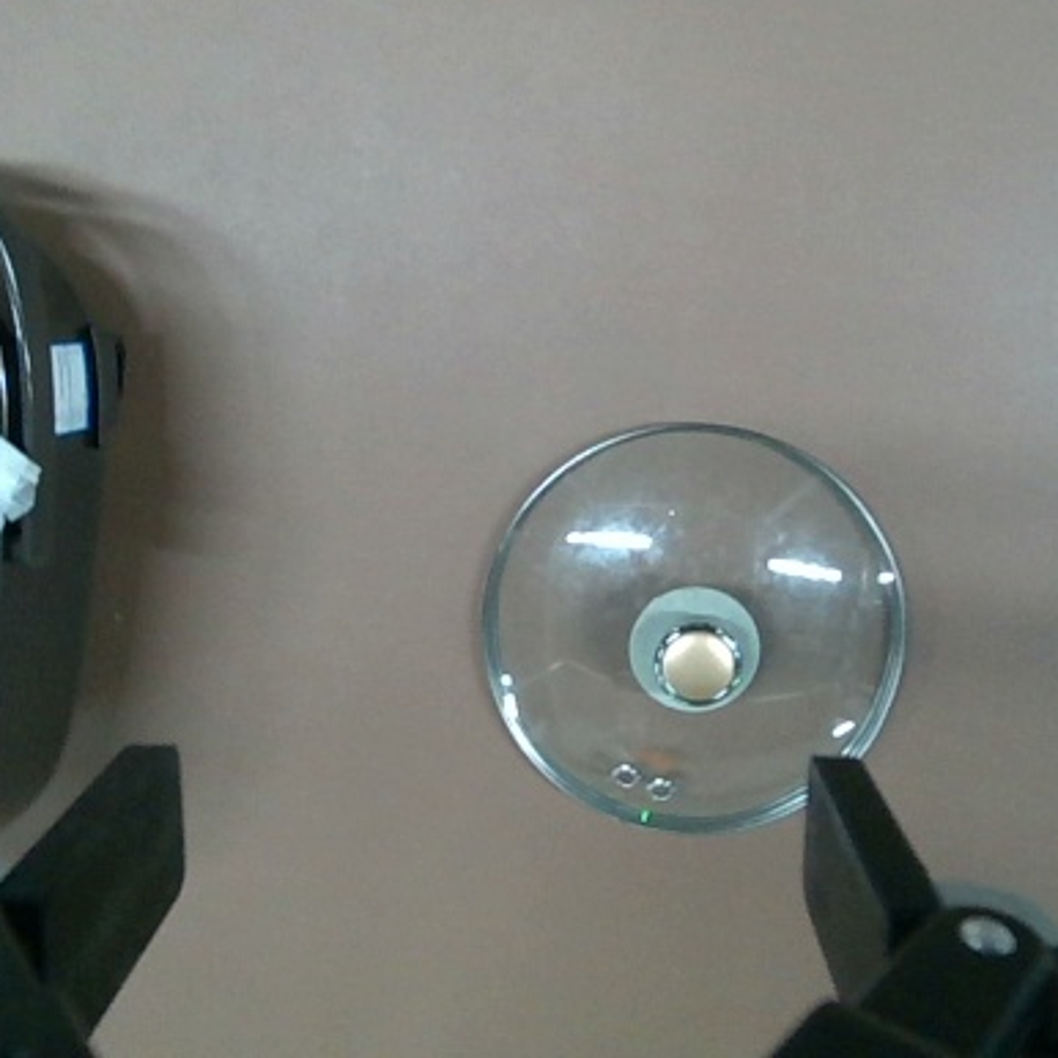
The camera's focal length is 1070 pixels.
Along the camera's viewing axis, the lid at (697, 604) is 577 mm out.
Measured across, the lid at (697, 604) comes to 240 mm.
